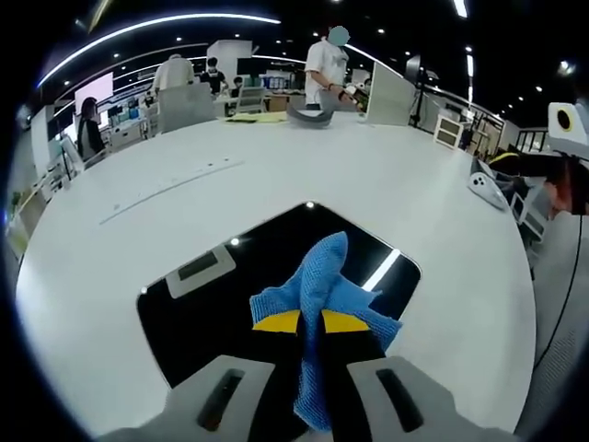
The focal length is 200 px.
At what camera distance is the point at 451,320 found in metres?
0.13

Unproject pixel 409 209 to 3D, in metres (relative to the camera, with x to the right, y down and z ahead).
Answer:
(0.158, -0.024, 0.261)

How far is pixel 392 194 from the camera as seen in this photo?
0.29 meters

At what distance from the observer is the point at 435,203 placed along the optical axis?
287 mm

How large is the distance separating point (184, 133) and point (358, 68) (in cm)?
676.3

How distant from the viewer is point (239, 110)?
2.40 m

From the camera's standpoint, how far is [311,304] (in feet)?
0.36

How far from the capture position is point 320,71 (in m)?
1.12

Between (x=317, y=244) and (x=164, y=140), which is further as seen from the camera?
(x=164, y=140)

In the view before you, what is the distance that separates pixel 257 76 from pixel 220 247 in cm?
430.0

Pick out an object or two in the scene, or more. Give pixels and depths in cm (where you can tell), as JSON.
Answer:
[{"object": "white table", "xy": [276, 166], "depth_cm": 33.4}, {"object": "mirror", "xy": [267, 276]}, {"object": "blue cleaning cloth", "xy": [321, 287], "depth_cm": 12.2}]

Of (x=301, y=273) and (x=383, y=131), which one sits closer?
(x=301, y=273)

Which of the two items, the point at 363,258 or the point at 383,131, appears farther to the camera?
the point at 383,131

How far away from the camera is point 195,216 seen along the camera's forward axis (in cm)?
21.0

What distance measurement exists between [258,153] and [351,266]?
1.046ft

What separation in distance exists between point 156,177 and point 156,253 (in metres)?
0.22

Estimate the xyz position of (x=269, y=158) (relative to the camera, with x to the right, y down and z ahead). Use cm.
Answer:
(-6.9, -12.9, 35.9)

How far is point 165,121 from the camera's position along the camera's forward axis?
949mm
